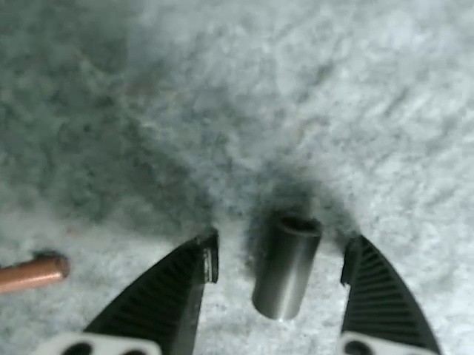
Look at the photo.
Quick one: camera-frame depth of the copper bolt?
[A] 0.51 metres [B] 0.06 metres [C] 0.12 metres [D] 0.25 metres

C

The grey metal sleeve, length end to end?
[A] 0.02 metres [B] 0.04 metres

B

